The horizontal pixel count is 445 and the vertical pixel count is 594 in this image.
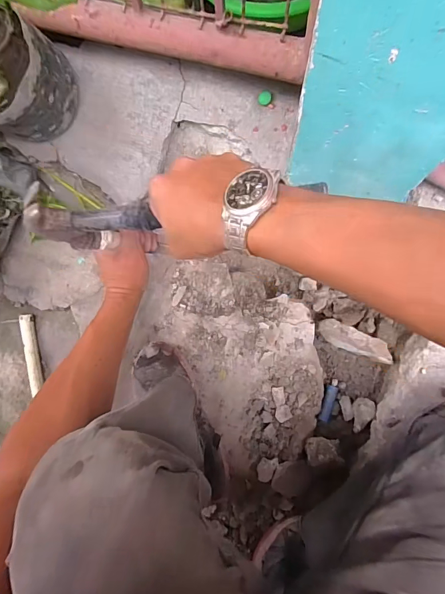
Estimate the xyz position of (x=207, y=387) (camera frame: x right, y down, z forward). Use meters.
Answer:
(-0.028, 0.164, 0.675)

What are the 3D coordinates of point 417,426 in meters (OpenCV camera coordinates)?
(0.285, 0.189, 0.544)

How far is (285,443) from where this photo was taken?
2.160 ft

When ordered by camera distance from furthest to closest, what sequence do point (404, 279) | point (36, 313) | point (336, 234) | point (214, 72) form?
point (36, 313) > point (214, 72) > point (336, 234) > point (404, 279)

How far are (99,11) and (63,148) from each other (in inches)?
8.11

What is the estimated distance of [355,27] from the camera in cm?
29.6

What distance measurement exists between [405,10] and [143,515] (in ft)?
1.249

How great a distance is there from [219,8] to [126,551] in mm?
551

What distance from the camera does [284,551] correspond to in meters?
0.629

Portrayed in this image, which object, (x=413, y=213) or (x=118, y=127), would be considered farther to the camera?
(x=118, y=127)

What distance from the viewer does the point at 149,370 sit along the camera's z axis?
2.063 ft

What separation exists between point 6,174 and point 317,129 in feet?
1.424

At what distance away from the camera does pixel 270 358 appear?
669 mm

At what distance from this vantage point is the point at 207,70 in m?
0.579

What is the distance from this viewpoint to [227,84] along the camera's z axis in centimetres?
57.6

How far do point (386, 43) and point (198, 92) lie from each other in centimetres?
34.6

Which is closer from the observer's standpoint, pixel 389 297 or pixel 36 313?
pixel 389 297

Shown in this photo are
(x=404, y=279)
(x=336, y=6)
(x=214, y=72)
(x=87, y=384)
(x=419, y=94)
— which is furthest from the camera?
(x=214, y=72)

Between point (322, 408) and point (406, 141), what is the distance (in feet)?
1.529

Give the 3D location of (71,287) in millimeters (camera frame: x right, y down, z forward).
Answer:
(-259, -16, 638)

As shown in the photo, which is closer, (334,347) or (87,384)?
(87,384)

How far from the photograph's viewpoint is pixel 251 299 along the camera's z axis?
0.676m

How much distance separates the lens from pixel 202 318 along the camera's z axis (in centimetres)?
67.9
